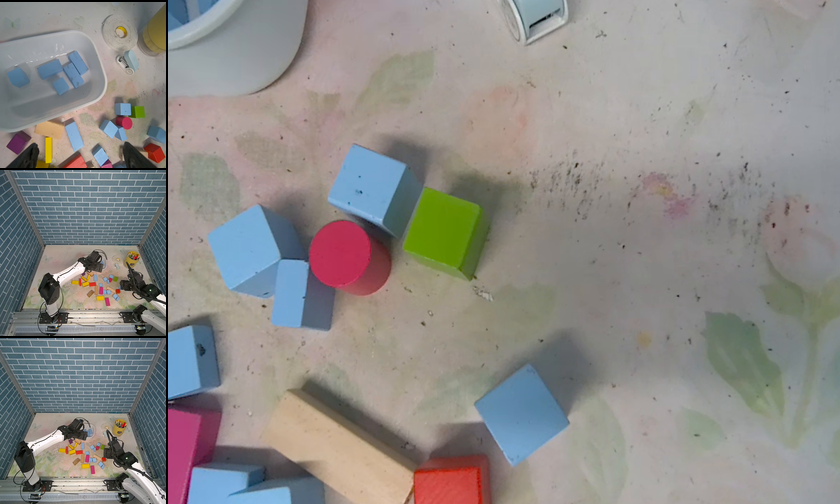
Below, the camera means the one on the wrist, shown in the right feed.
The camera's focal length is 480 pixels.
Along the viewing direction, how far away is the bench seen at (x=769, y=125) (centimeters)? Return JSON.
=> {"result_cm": 25.3}
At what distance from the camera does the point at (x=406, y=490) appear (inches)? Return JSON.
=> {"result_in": 8.5}
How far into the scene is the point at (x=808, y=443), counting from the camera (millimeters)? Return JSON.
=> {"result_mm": 221}
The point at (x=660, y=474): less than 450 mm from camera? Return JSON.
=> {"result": true}
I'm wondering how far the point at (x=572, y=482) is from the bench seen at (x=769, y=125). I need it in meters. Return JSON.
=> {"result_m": 0.195}
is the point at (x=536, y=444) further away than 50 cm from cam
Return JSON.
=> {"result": false}
